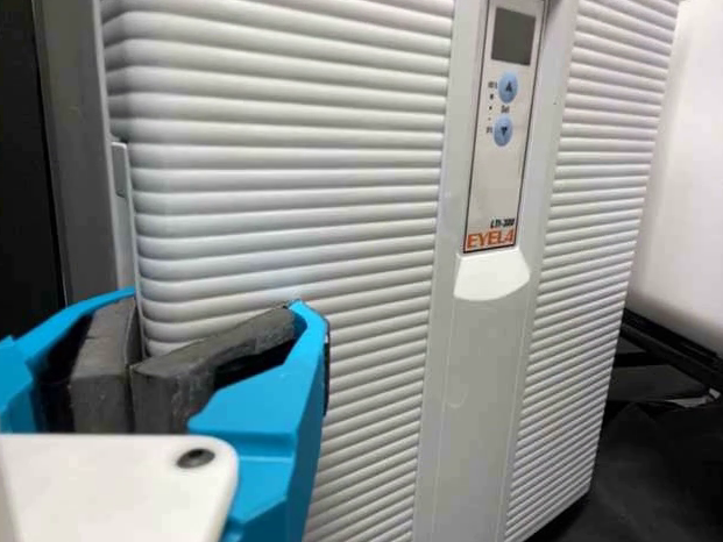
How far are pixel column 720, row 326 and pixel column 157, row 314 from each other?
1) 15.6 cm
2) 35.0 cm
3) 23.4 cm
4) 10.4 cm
2)
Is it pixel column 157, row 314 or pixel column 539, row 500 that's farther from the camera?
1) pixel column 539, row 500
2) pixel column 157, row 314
1)
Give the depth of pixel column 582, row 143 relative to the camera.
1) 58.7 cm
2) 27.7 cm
2)
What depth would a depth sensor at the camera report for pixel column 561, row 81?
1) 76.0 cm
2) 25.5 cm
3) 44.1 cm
2)
